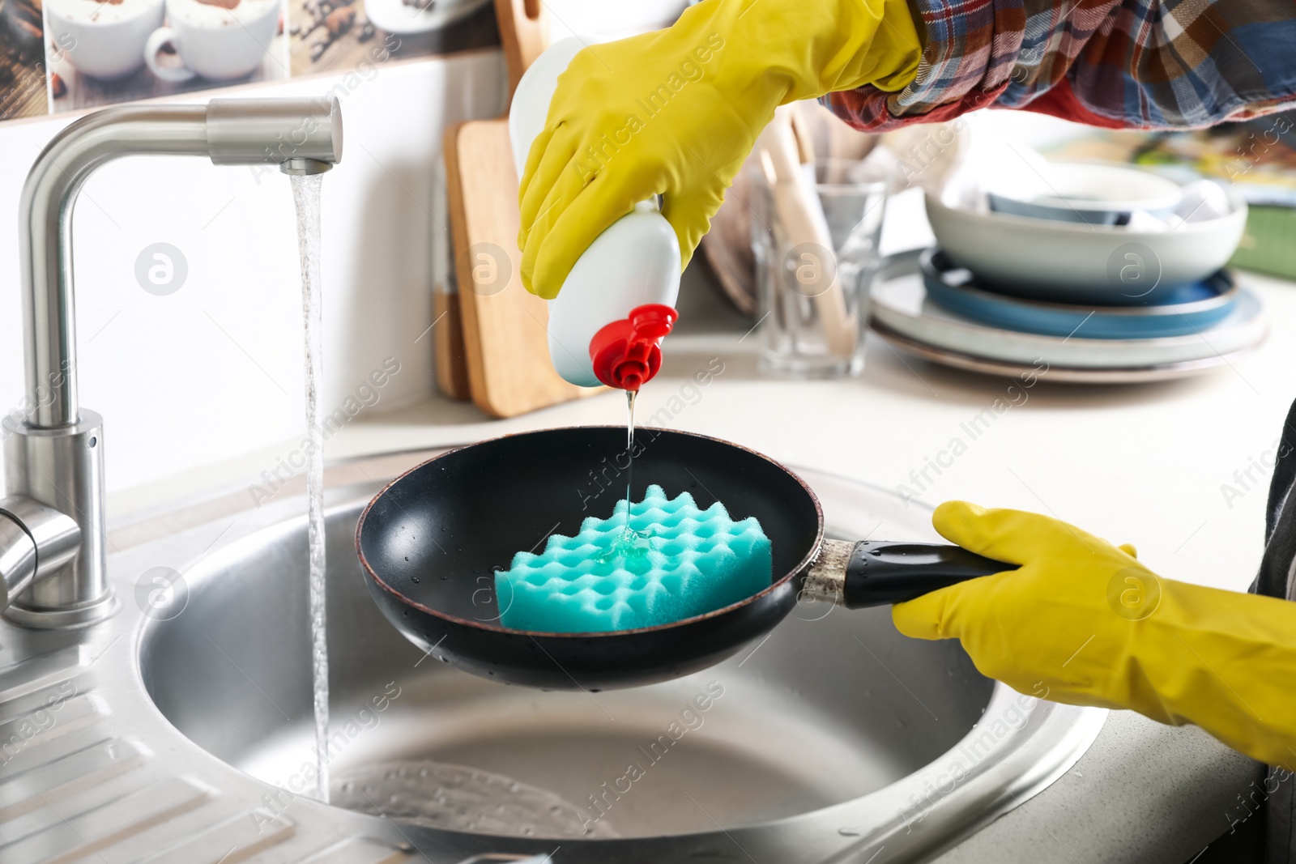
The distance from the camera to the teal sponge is 0.9 metres.
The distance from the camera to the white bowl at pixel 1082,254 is 1.3 metres.
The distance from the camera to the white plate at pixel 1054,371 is 1.3 metres.
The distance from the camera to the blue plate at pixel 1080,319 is 1.3 metres.
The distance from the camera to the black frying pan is 1.0 metres.
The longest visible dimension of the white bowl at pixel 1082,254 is 0.2 metres.
